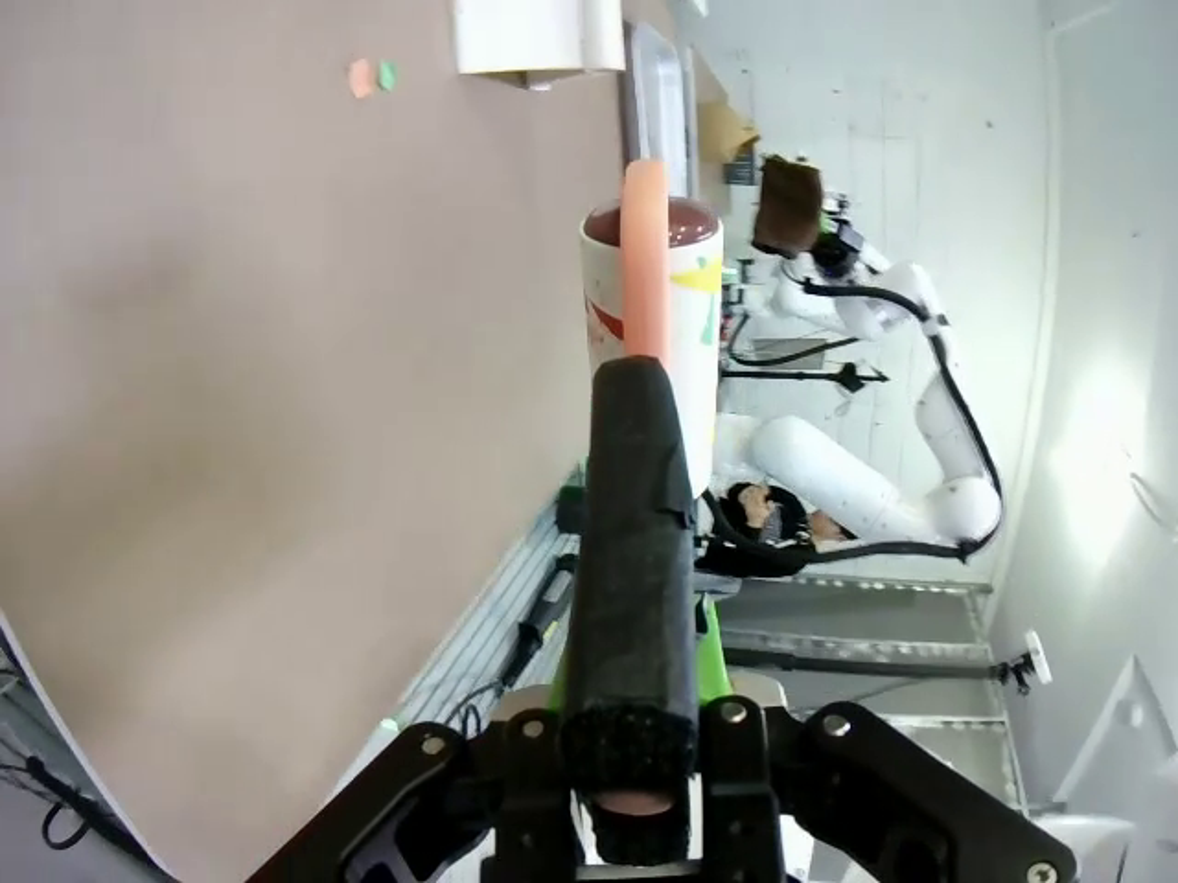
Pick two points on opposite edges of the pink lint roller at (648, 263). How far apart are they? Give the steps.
Real size: about 1.2 cm
Edges: (621, 263), (669, 263)
Size in the image = 669 - 621 = 48 px
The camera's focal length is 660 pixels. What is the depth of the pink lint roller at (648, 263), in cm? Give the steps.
Depth = focal length * real size / size in the image = 660 * 1.2 / 48 = 16.5 cm
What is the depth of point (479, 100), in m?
0.398
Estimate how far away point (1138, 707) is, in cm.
209.1
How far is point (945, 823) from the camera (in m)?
0.077
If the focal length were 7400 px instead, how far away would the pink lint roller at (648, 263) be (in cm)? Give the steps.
Depth = focal length * real size / size in the image = 7400 * 1.2 / 48 = 185.0 cm
